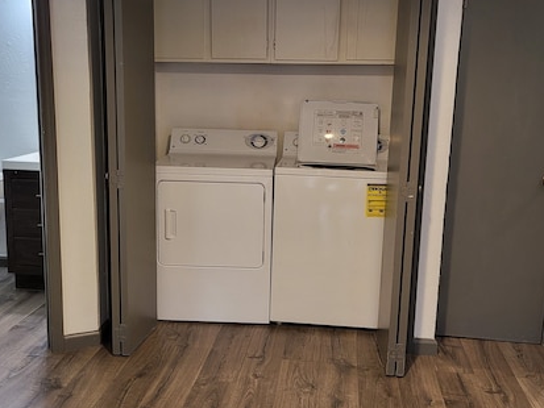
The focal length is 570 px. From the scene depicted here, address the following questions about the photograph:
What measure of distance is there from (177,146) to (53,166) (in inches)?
38.3

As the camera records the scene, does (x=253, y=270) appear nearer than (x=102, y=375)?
No

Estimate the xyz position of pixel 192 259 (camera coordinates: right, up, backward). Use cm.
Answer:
(-45, -32, -326)

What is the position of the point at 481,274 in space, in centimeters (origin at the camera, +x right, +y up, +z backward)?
(115, -39, -315)

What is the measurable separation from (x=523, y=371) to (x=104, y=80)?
251cm

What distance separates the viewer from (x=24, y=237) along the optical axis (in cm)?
361

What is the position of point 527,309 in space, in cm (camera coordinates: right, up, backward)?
(140, -58, -316)

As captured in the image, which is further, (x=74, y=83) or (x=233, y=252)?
(x=233, y=252)

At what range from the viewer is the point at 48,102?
2.61 metres

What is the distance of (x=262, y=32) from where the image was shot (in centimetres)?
324

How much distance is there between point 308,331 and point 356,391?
68 centimetres

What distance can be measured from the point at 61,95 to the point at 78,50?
225mm

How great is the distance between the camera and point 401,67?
2668 millimetres

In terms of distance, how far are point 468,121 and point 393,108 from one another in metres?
0.40

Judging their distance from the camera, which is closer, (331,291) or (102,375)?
(102,375)

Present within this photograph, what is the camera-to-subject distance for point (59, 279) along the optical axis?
283 centimetres

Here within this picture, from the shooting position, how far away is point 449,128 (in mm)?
2749

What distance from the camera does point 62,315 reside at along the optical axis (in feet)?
9.45

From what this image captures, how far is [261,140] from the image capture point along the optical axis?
11.6ft

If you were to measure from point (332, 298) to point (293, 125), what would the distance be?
1103 mm

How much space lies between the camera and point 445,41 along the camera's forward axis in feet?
8.72
